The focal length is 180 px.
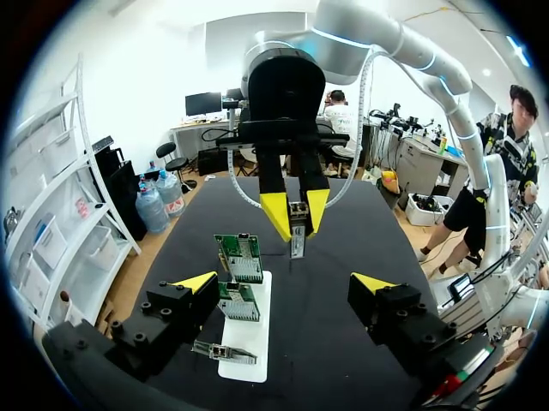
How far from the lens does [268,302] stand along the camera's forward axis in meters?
0.31

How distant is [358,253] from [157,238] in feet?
5.55

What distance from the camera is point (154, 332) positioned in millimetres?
40

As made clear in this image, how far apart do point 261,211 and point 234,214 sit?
3.13 inches

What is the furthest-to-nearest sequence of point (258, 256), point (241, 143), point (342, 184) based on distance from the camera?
point (342, 184) > point (258, 256) > point (241, 143)

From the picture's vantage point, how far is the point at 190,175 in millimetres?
2381

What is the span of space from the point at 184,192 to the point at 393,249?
2253 millimetres

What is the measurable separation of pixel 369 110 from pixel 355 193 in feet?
8.25

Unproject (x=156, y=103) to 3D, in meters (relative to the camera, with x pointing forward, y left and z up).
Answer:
(1.634, 1.674, 1.409)

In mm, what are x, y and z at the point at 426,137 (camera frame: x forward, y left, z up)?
(2066, -2334, 1173)

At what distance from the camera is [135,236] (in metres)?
1.29

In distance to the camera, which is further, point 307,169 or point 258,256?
point 258,256

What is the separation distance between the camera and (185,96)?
2112 millimetres

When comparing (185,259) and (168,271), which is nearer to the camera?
(168,271)

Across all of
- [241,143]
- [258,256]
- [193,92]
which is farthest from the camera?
[193,92]

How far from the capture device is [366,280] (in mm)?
87

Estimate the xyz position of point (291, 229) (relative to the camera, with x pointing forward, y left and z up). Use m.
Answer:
(0.167, -0.008, -0.019)

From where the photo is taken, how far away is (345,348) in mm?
229

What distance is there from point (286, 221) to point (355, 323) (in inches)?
10.33

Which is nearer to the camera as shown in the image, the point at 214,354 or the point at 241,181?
the point at 214,354

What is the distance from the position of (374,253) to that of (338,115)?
1725mm

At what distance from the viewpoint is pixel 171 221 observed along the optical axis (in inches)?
61.69

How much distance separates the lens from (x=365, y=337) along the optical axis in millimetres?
241
